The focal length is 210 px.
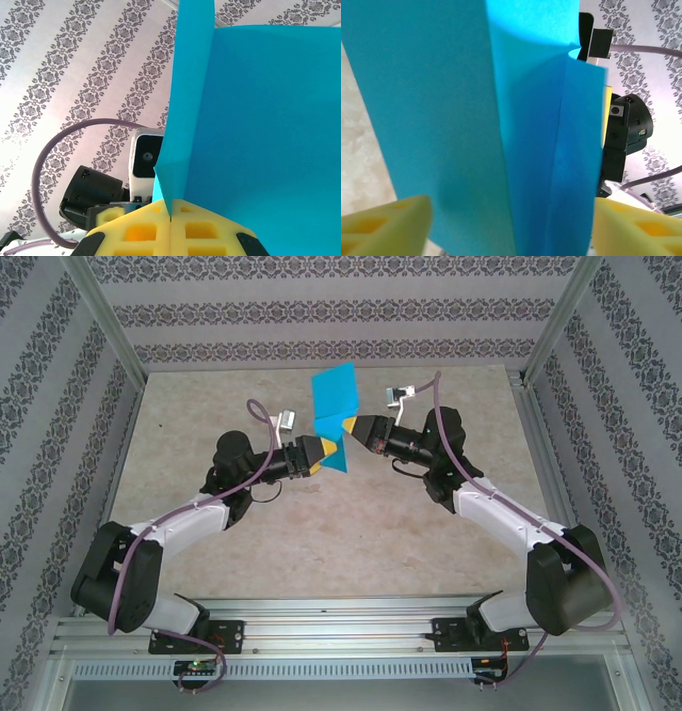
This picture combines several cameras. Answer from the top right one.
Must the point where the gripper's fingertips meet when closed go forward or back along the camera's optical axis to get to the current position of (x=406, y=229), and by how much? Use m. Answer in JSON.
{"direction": "back", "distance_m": 0.022}

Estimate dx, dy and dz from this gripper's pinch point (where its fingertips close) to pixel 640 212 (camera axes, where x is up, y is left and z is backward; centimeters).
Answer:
(0.5, -4.6, 2.0)

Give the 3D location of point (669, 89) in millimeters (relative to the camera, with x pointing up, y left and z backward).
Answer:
(143, -570, -732)

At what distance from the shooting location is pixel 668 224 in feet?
0.22

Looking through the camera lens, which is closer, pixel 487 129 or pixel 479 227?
pixel 487 129

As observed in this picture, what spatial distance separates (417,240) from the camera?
8.0 centimetres

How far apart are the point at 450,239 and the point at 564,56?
0.11 meters

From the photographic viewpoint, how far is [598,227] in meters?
0.08

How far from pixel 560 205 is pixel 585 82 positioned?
0.06m

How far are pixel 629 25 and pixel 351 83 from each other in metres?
0.81

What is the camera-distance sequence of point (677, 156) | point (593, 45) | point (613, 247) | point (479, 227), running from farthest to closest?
point (677, 156) > point (593, 45) > point (479, 227) > point (613, 247)

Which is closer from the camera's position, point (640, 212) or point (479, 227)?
point (640, 212)

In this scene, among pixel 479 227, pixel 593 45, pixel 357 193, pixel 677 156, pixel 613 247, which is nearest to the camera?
pixel 613 247

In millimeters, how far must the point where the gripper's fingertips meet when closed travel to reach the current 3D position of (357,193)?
316

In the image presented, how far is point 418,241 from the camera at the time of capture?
0.08m

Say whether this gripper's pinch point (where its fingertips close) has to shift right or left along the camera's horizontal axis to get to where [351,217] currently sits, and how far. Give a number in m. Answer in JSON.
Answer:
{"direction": "left", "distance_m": 0.053}

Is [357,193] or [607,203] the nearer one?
[607,203]

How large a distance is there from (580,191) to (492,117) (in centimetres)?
5.0

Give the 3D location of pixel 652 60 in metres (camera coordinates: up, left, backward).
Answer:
(0.231, -0.486, -0.698)

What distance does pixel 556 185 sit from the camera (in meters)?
0.09

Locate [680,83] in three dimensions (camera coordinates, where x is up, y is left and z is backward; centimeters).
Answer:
(16.0, -60.1, -72.4)

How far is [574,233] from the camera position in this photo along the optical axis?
0.10 meters

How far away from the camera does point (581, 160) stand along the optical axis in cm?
8.5

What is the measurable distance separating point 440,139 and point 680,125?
968 millimetres

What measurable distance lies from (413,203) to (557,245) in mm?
70

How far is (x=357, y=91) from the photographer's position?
375 mm

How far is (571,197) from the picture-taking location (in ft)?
0.30
